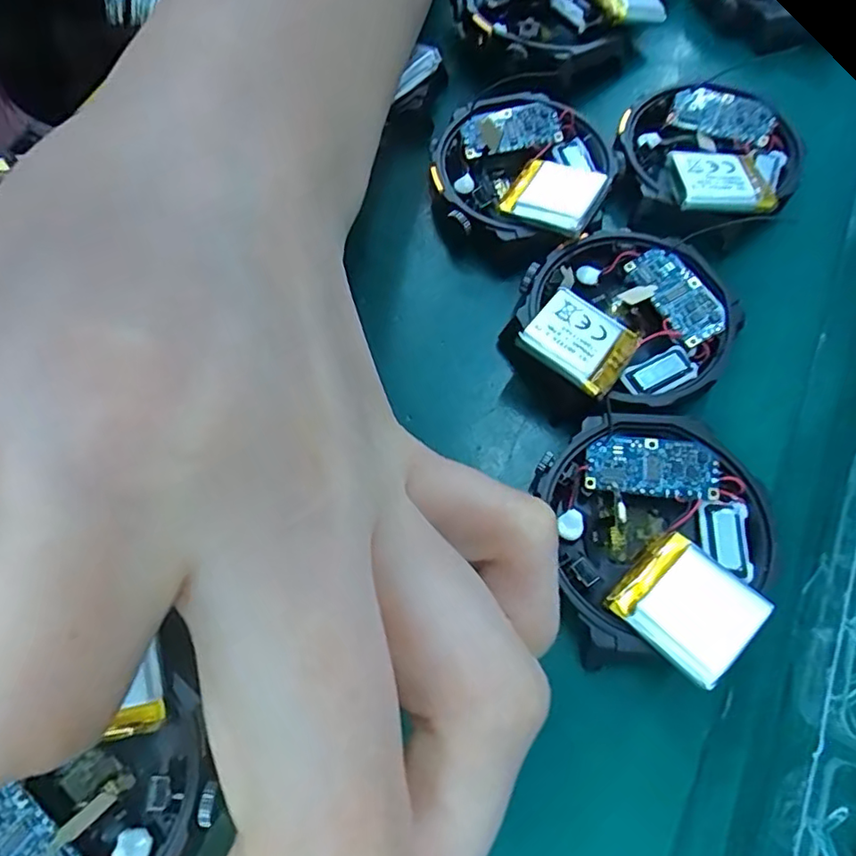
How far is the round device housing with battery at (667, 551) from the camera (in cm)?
12.2
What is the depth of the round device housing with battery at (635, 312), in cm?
14.3
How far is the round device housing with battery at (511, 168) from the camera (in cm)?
16.3
